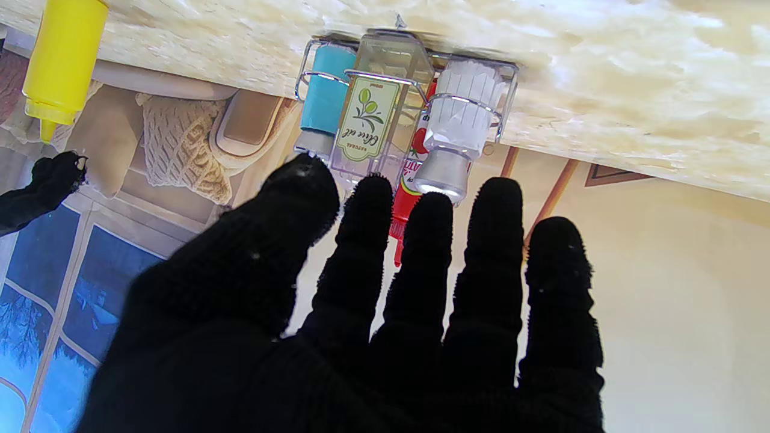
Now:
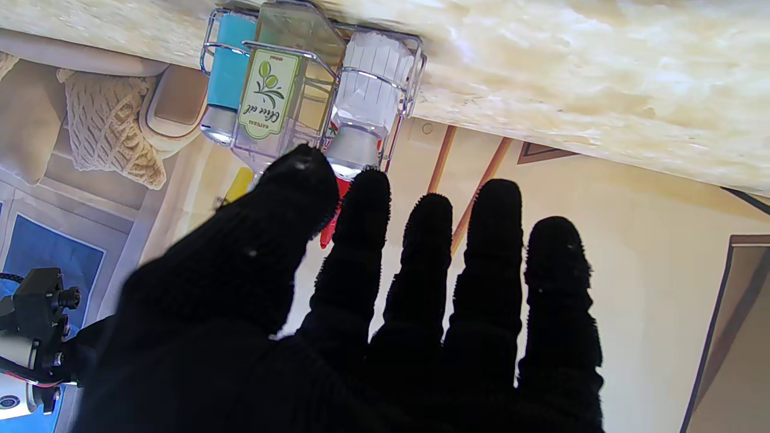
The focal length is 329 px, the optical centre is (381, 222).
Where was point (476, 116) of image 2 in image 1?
[546, 138]
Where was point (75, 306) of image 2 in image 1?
hidden
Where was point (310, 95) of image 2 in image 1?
[405, 120]
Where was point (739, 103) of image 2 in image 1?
out of view
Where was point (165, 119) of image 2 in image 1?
[233, 140]
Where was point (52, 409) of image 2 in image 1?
hidden
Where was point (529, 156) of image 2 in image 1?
[597, 178]
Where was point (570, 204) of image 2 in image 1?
[639, 228]
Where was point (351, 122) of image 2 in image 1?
[443, 145]
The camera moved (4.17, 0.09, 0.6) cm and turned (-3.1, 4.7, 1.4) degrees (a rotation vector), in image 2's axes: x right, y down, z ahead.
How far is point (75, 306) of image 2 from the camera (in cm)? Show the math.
Match in image 1: hidden, so can't triangulate
Estimated depth ≈ 26.2 cm
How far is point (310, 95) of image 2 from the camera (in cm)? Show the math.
Match in image 1: (405, 120)
Lens distortion: small
Without the rotation = (405, 120) rotated by (3.1, -4.7, -1.4) degrees = (375, 100)
Shift in x = 375 − 310 = 65 px
Pixels from centre = 375 − 381 = -6 px
Depth = (focal length × move right − pixels from centre × move ahead) ÷ shift = (329 × 4.17 − (-6) × 0.6) ÷ 65 = (1371.93 − (-3.6)) ÷ 65 = 1375.53 ÷ 65 = 21.2 cm
